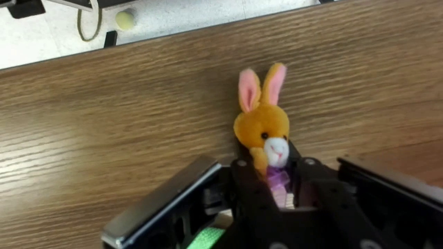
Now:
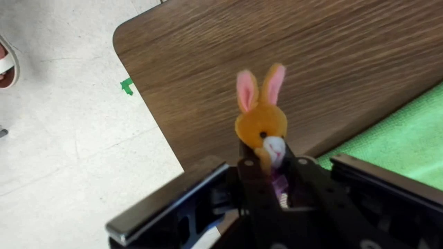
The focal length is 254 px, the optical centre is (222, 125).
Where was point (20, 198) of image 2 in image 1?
out of view
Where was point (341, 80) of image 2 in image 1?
[68, 208]
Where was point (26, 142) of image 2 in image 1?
out of view
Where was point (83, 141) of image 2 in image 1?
out of view
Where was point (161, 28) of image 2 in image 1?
out of view
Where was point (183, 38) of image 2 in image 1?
out of view
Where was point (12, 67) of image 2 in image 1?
out of view
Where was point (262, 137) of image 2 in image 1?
moved
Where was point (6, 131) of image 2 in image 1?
out of view
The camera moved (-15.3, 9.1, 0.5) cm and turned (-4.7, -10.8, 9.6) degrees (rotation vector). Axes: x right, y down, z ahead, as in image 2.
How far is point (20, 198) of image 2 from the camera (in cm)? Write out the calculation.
Same point in image 1: out of view, so can't triangulate
Estimated depth ≈ 127.2 cm
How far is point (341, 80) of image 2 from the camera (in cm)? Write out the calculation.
Same point in image 1: (68, 208)
Lens distortion: small
With the camera's turn undone = (68, 208) rotated by (4.7, 10.8, -9.6) degrees = (142, 198)
Parallax in x = 142 - 341 = -199 px
Pixels from centre = 142 - 222 = -80 px
Depth = (focal length * move right - pixels from centre * move ahead) / parallax = (254 * (-15.3) - (-80) * 0.5) / (-199) = (-3886.2 - (-40)) / (-199) = -3846.2 / (-199) = 19.3 cm
